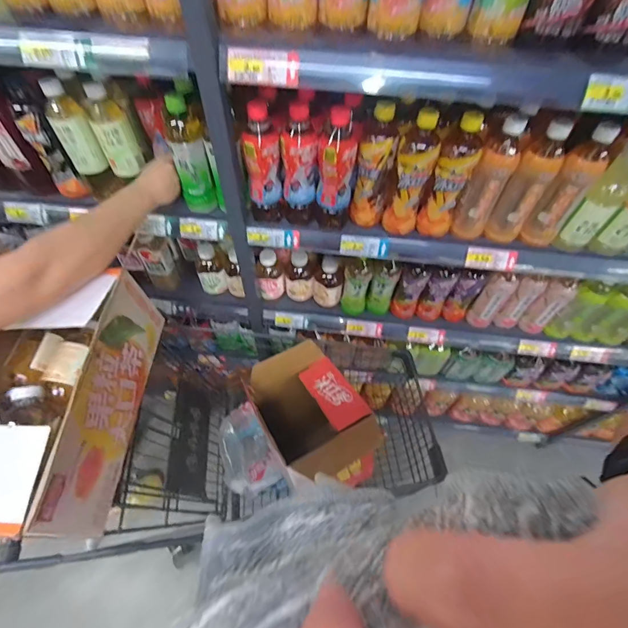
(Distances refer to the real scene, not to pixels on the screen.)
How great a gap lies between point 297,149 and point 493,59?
292mm

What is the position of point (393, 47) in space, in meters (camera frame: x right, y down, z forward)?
(0.110, -0.368, 0.480)

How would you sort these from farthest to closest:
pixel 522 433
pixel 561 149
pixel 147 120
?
pixel 522 433, pixel 147 120, pixel 561 149

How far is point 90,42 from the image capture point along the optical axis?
47.2 cm

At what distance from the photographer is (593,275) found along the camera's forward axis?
0.720 m

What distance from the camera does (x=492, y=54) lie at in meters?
0.455

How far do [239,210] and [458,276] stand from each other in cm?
50.7

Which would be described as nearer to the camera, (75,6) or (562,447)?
(75,6)

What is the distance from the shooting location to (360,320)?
0.928 metres

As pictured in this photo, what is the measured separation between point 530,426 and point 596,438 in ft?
0.795

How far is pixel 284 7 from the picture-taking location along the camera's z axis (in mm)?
438

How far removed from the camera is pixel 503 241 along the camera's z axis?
0.671 meters

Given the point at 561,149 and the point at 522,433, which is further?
the point at 522,433

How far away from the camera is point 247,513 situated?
1.008 metres

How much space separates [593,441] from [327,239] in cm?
141.3

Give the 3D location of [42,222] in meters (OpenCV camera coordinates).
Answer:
(-0.575, -0.194, 0.735)

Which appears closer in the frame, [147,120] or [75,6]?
[75,6]

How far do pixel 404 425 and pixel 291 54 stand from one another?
3.163 feet

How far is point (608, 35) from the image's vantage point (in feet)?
1.357

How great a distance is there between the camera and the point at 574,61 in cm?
42.9

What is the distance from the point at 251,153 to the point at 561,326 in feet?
2.715

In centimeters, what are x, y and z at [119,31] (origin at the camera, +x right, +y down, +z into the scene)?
(-26.7, -38.8, 47.7)

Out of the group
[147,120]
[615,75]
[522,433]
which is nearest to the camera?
[615,75]
